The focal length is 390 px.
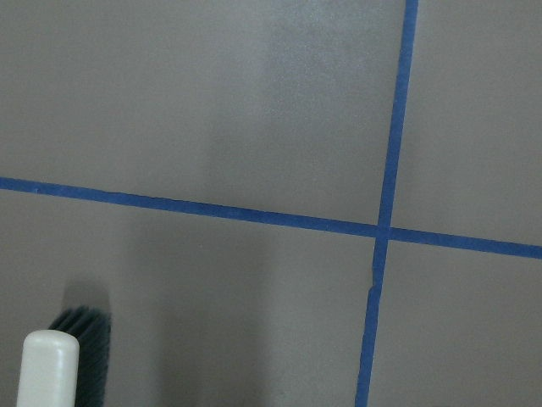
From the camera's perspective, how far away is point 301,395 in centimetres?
31.4

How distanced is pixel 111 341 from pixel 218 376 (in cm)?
9.3

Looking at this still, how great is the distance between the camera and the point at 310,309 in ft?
1.031

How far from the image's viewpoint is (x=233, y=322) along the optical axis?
31.8 cm

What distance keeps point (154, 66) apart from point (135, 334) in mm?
220

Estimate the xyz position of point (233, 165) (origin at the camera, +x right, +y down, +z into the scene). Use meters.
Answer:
(-0.031, -0.030, 0.318)

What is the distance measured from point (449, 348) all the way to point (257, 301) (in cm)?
15.6

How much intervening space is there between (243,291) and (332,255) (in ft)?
0.254

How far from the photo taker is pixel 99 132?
32.3 cm

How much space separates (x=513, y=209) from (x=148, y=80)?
1.014 feet

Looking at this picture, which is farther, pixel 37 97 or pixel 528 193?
pixel 37 97

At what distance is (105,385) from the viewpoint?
0.322 meters

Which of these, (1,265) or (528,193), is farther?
(1,265)

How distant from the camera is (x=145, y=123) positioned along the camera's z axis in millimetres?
321

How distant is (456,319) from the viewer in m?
0.308

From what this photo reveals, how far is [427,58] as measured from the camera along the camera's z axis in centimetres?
31.0

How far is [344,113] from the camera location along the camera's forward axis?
31.3 centimetres

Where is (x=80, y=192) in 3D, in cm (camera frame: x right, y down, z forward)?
(-15.8, -0.8, 32.4)

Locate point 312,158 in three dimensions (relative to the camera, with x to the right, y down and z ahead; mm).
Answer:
(33, -35, 314)

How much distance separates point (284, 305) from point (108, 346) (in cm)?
14.8
